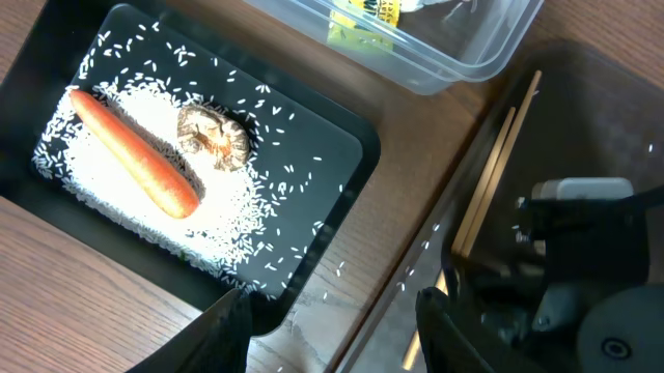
depth of the spot at x=347, y=224 (millimeters) ... 293
range to the spot at x=389, y=118 (millimeters) ... 288
distance camera to the spot at x=321, y=250 (millimeters) ... 289
distant one of the spot at x=44, y=147, the spot at x=591, y=263 ... spot at x=44, y=147
depth of the spot at x=248, y=108 (millimeters) ... 286
the spot at x=561, y=190 z-depth (millimeters) ... 166
